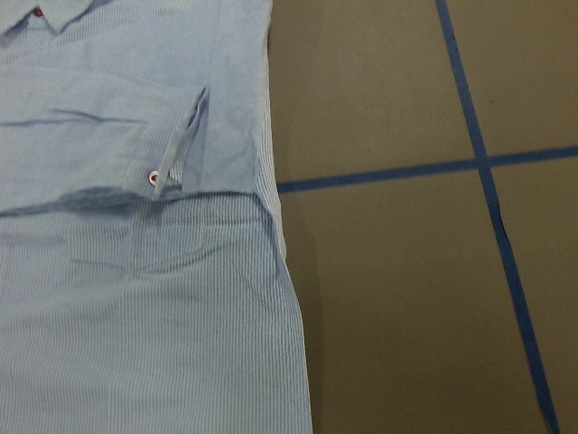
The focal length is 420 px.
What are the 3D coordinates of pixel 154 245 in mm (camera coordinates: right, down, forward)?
(-113, 25, 348)

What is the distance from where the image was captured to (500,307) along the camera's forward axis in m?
0.314

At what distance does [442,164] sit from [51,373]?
0.353m

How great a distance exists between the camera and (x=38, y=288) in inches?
13.54

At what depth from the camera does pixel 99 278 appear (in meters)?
0.342

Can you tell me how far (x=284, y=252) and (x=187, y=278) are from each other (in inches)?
3.20

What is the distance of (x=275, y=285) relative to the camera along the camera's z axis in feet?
1.084

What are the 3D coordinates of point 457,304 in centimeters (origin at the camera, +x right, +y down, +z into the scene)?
(12.7, 6.7, 31.7)

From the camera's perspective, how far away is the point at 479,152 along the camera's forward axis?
1.157 feet

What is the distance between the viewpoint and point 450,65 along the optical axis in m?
0.381

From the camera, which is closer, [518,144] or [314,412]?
[314,412]

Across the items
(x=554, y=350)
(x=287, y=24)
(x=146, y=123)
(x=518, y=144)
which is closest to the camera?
(x=554, y=350)

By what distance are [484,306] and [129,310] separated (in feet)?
0.900

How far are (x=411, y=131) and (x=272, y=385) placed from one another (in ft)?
0.779

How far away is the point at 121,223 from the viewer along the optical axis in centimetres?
35.3

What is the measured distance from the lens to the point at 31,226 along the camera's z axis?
35.4 cm

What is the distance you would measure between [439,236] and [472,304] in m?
0.057

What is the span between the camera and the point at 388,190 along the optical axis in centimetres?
34.9

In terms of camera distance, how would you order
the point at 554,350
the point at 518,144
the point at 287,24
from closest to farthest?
1. the point at 554,350
2. the point at 518,144
3. the point at 287,24

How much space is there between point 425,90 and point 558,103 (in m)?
0.113

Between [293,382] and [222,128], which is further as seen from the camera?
[222,128]

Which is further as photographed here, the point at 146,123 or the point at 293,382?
the point at 146,123

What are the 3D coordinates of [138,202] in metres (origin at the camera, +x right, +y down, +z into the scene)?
(-0.129, -0.012, 0.355)
